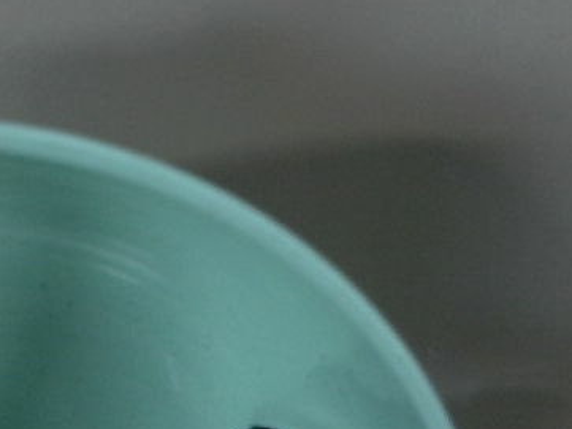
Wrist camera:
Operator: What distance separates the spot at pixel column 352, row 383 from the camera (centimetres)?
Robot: I'd say 15.3cm.
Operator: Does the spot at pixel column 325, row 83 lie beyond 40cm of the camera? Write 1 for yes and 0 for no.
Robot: 0
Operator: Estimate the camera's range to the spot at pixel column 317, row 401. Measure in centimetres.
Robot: The camera is 15.1cm from the spot at pixel column 317, row 401.
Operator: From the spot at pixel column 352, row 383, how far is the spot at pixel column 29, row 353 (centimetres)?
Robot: They're about 7.0cm apart.
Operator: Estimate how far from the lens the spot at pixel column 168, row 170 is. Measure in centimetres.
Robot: Roughly 15.5cm from the viewpoint.
